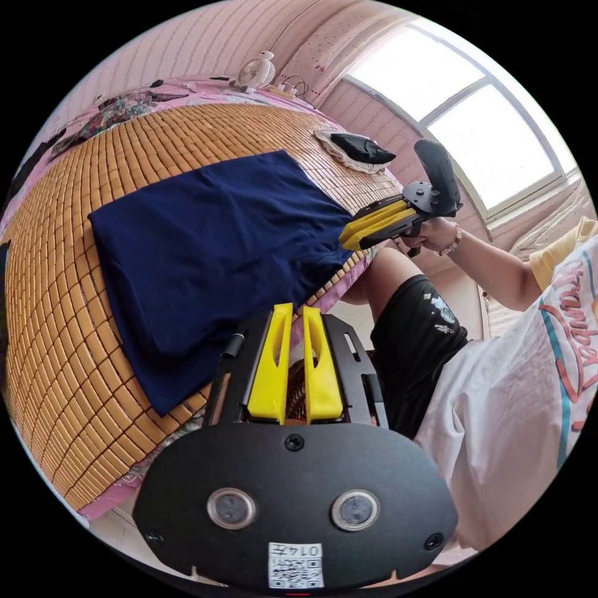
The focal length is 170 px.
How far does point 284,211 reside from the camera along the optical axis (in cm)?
26.3

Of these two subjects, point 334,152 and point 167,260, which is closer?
point 167,260

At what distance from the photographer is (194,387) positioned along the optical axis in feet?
0.500

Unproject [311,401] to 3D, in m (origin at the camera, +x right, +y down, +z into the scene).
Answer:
(0.004, 0.039, 0.064)

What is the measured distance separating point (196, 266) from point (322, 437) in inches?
8.35

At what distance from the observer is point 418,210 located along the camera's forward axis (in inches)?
7.01

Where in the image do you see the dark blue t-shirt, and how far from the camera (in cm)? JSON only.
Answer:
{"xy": [212, 230], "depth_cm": 20.7}

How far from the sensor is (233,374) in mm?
71

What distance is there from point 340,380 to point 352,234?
0.187 metres

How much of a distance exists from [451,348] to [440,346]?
2.1cm

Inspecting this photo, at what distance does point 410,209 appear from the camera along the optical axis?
182 millimetres

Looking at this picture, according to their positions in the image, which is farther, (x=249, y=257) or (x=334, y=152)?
(x=334, y=152)

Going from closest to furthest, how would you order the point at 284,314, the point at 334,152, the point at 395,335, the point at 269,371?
the point at 269,371, the point at 284,314, the point at 395,335, the point at 334,152

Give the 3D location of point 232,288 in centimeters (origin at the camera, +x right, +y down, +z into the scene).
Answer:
(-8.4, -2.0, 20.3)

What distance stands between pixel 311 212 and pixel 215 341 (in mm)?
262

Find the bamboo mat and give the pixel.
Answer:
(69, 299)

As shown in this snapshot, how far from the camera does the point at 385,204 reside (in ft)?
0.666

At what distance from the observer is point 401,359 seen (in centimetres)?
28.2

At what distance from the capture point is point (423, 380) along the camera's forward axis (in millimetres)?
226
